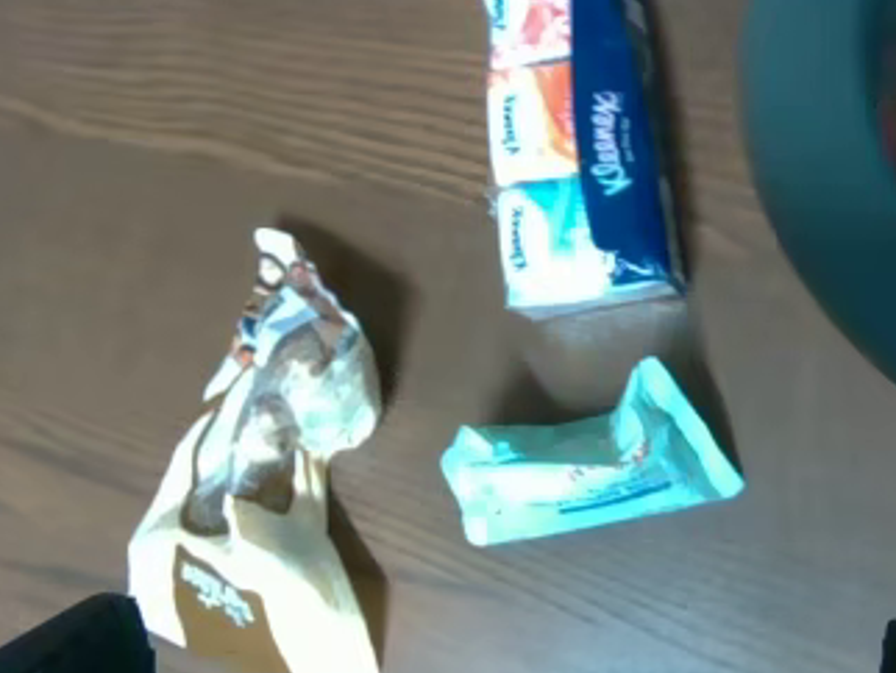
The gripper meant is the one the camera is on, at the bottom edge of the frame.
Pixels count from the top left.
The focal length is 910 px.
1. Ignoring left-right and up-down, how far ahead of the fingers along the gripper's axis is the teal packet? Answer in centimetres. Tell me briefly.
That'd be 24.2 cm.
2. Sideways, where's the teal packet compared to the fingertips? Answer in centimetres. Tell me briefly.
Something like 1.2 cm right.
